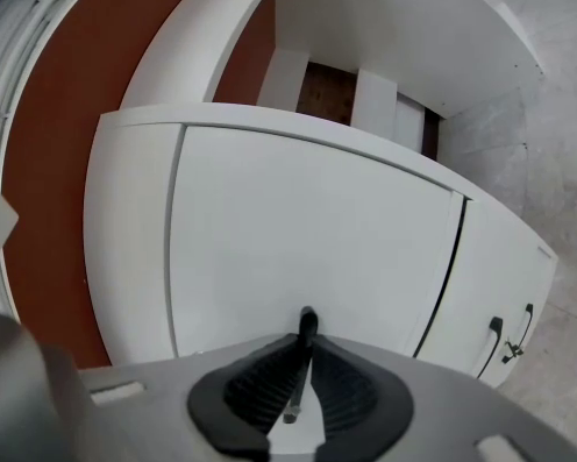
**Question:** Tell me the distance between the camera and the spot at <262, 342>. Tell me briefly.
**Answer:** Close to 0.09 m.

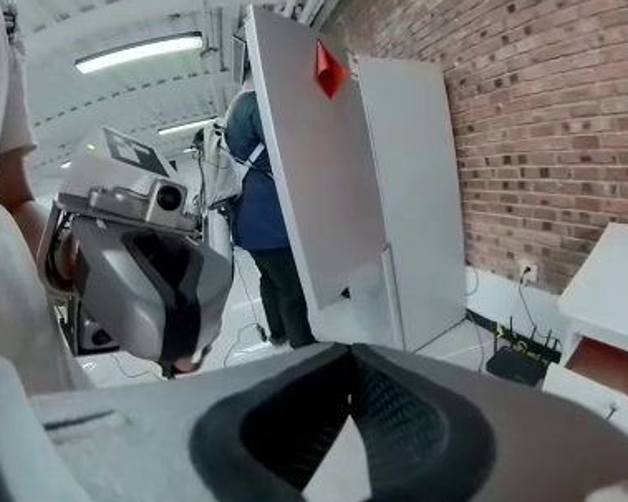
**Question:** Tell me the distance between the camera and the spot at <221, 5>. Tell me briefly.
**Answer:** Close to 1.59 m.

